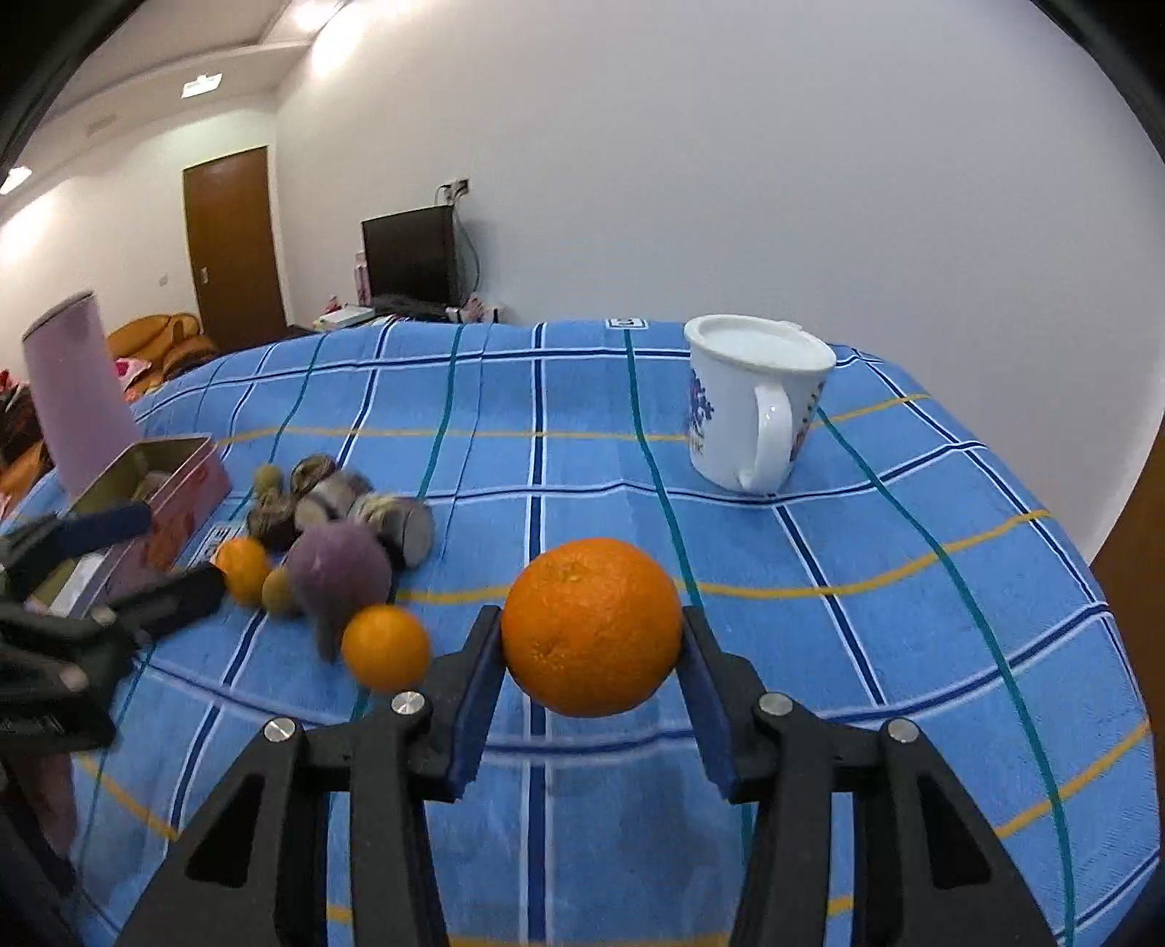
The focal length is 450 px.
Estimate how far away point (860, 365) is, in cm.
35.0
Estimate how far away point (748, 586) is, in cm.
21.4
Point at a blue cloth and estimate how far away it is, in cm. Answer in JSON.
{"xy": [588, 830], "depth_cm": 12.4}
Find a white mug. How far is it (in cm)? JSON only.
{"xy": [758, 373], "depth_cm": 22.7}
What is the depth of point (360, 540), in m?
0.181
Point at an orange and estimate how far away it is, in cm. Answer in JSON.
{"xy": [592, 616], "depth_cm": 9.5}
